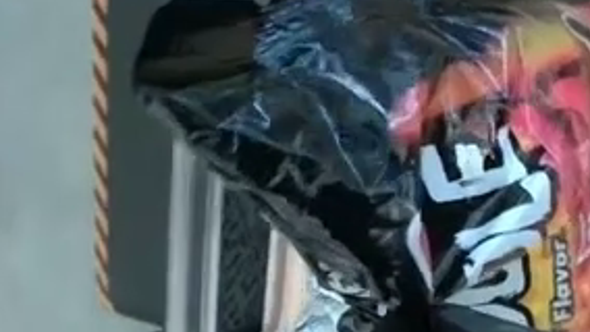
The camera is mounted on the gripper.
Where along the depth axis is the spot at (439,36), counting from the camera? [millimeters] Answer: ~111 mm.
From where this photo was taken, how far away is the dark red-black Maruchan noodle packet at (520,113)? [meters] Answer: ~0.112 m.
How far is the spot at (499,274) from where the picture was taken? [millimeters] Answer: ~108 mm.
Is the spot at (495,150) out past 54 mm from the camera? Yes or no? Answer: Yes.
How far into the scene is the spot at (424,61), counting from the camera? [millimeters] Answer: ~106 mm.
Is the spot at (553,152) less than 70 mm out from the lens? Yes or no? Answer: No.
